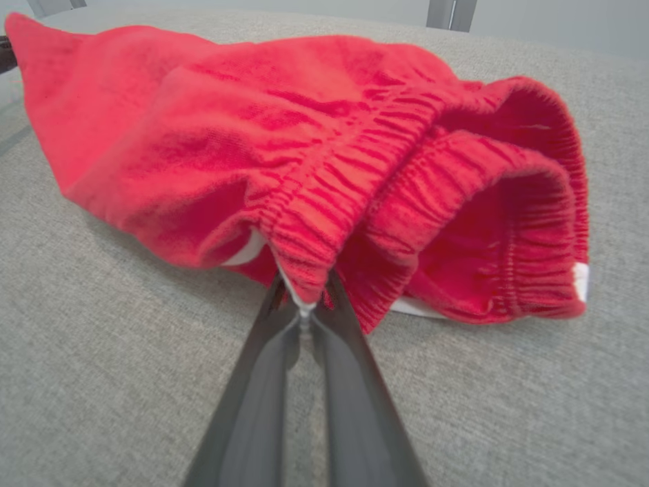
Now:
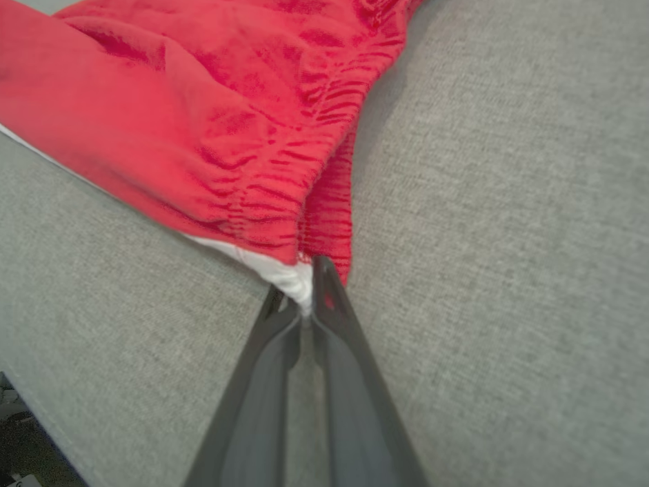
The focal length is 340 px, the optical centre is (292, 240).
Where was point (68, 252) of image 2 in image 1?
out of view
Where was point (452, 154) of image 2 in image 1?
hidden
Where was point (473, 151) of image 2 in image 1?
hidden
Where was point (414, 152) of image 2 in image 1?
hidden
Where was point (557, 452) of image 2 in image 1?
out of view
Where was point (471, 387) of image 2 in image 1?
out of view
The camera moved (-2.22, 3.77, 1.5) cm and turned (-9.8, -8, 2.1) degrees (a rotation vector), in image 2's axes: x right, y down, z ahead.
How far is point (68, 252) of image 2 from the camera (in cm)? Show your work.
In image 1: out of view, so can't triangulate
Depth ≈ 13.9 cm
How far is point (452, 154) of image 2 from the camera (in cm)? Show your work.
In image 1: hidden, so can't triangulate
Depth ≈ 10.7 cm
